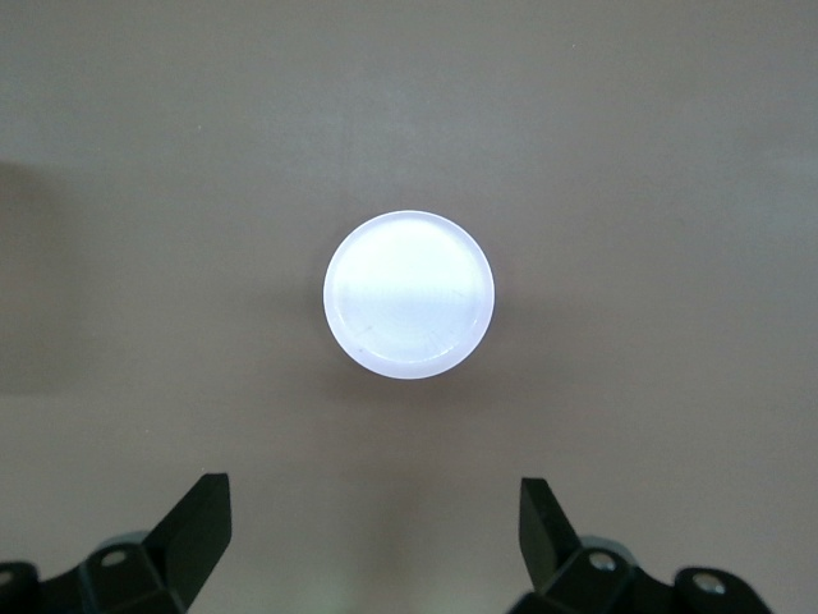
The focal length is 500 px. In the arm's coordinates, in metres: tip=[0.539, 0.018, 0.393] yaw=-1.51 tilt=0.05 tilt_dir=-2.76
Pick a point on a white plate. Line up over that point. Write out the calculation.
White plate: pixel (407, 284)
Spot straight below the gripper: (392, 304)
Gap right in the picture ~ 0.015 m
Gap up in the picture ~ 0.022 m
Picture right, in the arm's axes = (cos(yaw), sin(yaw)) = (cos(-1.51), sin(-1.51)) = (0.061, -0.998)
Picture up, in the arm's axes = (-sin(yaw), cos(yaw)) = (0.998, 0.061)
Move = gap right * picture right + gap up * picture up = 0.015 * (0.061, -0.998) + 0.022 * (0.998, 0.061) = (0.023, -0.014) m
New position = tip + move = (0.539, 0.018) + (0.023, -0.014) = (0.562, 0.004) m
Distance to move = sqrt(0.023**2 + (-0.014)**2) = 0.027 m
Lined up before the move (within 0.02 m)? 0.027 >= 0.02, so no
